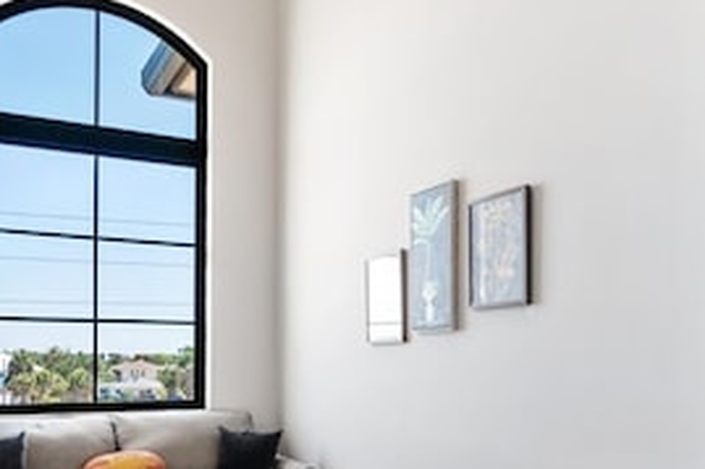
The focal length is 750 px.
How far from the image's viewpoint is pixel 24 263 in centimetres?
482

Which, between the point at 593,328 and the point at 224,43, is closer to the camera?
the point at 593,328

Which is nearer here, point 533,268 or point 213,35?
point 533,268

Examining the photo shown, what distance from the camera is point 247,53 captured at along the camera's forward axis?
18.1 ft

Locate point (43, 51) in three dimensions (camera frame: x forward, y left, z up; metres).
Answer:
(5.09, 1.98, 1.12)

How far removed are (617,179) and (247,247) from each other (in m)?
3.11

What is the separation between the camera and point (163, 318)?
510 cm

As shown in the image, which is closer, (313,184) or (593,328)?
(593,328)

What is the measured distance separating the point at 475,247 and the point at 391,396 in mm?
986

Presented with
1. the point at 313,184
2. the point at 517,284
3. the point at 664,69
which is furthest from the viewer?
the point at 313,184

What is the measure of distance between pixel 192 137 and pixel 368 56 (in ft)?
5.28

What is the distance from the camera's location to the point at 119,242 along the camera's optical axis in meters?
5.08

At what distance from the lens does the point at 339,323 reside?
439 cm

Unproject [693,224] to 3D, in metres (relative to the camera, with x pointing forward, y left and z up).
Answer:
(2.32, -1.03, 0.02)

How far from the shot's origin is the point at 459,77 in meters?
3.52

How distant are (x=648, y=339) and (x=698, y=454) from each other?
402 mm

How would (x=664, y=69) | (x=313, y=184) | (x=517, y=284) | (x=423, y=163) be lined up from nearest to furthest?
(x=664, y=69), (x=517, y=284), (x=423, y=163), (x=313, y=184)

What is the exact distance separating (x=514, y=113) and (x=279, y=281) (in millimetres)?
2536

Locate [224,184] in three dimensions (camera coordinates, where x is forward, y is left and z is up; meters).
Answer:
(5.28, 0.88, 0.30)

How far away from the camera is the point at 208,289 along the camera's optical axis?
514cm

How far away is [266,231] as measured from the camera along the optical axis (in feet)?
17.5

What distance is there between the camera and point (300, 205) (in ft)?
16.4

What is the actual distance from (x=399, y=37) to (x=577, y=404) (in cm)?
218
